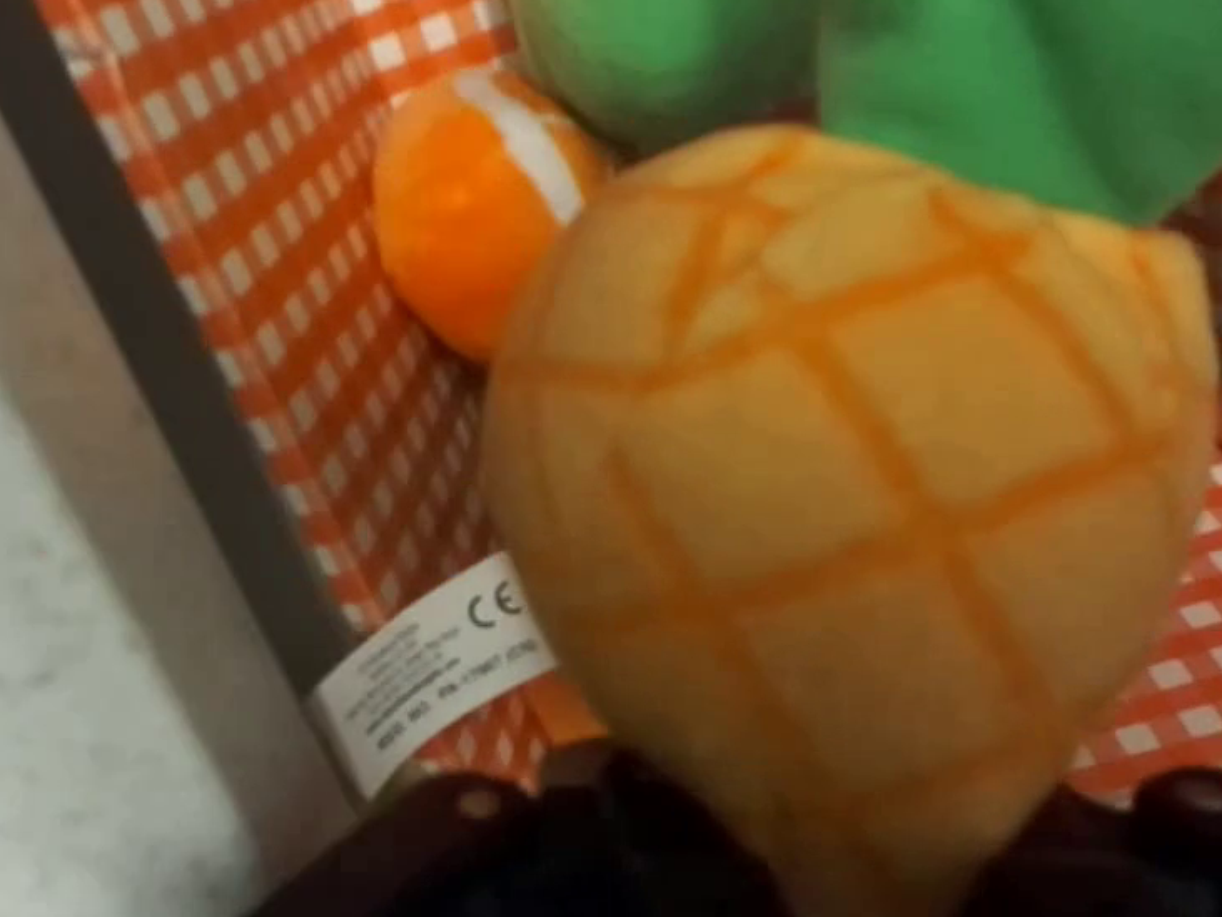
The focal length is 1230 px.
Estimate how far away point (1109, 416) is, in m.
0.11
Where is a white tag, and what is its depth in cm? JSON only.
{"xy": [453, 653], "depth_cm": 16.3}
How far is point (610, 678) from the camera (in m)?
0.12
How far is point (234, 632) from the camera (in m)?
0.12
